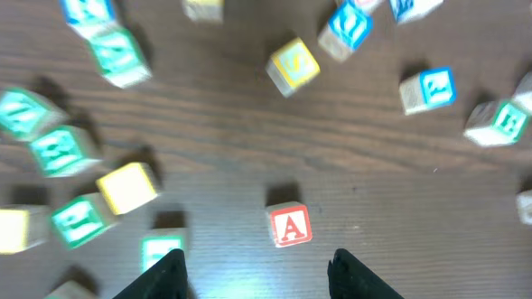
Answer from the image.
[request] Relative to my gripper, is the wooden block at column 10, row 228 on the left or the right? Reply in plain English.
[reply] To bring the tool in line with the wooden block at column 10, row 228, nudge it left.
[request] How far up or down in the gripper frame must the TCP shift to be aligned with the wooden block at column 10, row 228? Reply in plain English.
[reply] For the arm to point straight at the wooden block at column 10, row 228, its up/down shift in the gripper's frame is 61mm down.
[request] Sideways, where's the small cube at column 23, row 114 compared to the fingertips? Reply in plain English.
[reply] With respect to the gripper tips, the lateral displacement of the small cube at column 23, row 114 is 167mm to the left.
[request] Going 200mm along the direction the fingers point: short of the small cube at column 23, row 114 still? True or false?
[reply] False.
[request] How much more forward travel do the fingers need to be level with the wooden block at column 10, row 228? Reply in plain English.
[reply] Moving straight along its axis, the tool tip reaches the level of the wooden block at column 10, row 228 after 93mm.
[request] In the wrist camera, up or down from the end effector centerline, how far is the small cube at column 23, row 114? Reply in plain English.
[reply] In tool coordinates, the vertical delta from the gripper's pointing axis to the small cube at column 23, row 114 is 12mm up.
